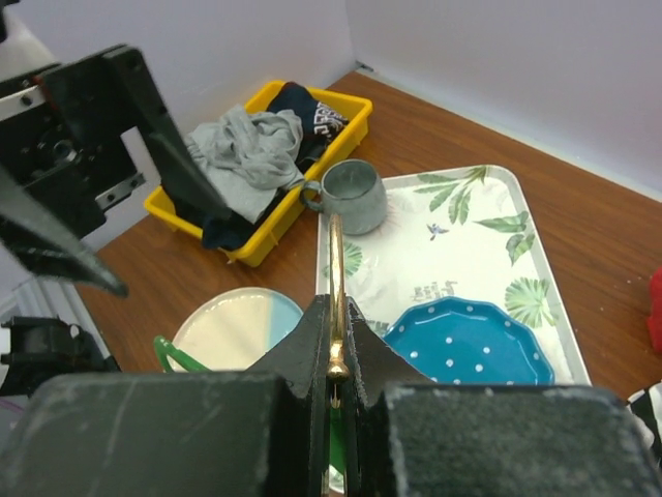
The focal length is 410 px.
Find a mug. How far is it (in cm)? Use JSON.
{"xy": [350, 188], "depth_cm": 59.7}
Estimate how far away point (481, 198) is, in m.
0.624
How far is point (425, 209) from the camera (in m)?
0.631
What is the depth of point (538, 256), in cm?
54.1
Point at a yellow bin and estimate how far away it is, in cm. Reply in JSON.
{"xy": [355, 108], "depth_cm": 73.7}
